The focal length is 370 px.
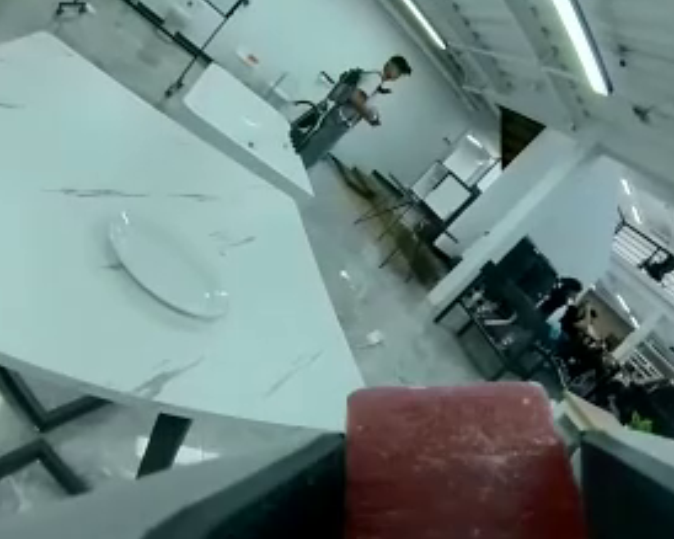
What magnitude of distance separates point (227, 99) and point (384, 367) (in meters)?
1.951

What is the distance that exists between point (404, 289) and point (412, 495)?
155.95 inches

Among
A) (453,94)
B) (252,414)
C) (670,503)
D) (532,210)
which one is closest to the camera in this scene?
(670,503)

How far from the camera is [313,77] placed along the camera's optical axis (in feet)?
16.651

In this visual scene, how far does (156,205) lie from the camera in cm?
57.4

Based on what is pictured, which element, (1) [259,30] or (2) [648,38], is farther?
(1) [259,30]

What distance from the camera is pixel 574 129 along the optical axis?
3.636 meters

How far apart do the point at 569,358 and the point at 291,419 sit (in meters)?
4.646

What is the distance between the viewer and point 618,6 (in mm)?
1788

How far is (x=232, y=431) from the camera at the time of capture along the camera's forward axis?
1.279 feet

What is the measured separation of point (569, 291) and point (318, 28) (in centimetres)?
495.3

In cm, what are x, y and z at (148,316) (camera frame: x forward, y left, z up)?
(41.3, 20.7, -5.1)

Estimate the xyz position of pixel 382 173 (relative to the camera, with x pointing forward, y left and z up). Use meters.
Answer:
(5.052, -0.593, 1.336)

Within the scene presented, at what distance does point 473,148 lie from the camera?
434.0 cm

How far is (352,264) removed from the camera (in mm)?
3510

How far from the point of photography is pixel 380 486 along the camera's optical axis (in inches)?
3.90

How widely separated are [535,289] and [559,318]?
5.483ft

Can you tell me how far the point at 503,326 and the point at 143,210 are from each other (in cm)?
339.2

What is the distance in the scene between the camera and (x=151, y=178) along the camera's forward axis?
61.9 cm

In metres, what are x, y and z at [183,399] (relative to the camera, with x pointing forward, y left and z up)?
(0.362, 0.153, -0.124)

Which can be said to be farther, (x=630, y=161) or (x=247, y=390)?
(x=630, y=161)

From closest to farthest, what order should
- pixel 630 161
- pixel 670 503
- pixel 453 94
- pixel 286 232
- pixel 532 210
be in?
pixel 670 503 → pixel 286 232 → pixel 630 161 → pixel 532 210 → pixel 453 94

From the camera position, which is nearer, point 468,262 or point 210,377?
point 210,377
